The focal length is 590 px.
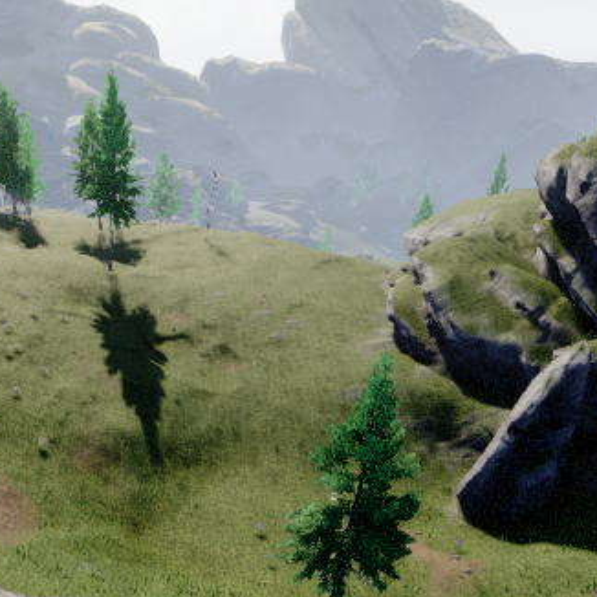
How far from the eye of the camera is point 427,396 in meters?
36.9

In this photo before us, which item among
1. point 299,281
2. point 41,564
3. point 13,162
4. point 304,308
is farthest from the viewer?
point 13,162

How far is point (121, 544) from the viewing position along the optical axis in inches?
937

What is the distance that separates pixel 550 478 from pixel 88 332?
97.3 feet

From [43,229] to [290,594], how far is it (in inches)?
2091

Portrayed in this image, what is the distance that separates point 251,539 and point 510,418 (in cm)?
1376

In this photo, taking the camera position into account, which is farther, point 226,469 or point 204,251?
point 204,251

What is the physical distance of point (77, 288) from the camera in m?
45.6

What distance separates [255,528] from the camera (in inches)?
1084

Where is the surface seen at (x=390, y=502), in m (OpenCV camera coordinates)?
(2.76, 6.25, 17.65)

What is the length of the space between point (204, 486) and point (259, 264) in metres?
30.3

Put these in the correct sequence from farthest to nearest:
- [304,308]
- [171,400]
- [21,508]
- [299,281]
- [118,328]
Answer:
1. [299,281]
2. [304,308]
3. [118,328]
4. [171,400]
5. [21,508]

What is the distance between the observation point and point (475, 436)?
1366 inches

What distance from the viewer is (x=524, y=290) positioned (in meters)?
39.0

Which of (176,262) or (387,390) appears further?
(176,262)

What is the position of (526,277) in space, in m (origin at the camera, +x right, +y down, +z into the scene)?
(13.84, -0.90, 39.93)

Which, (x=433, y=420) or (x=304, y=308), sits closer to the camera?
(x=433, y=420)

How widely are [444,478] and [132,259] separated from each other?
36189 mm

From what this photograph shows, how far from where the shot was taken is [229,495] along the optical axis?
30.1 metres

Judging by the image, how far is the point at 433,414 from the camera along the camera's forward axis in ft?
118

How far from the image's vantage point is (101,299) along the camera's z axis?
45348mm

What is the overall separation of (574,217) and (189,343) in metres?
25.6

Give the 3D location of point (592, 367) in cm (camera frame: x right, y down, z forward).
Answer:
(1479, 385, 3263)
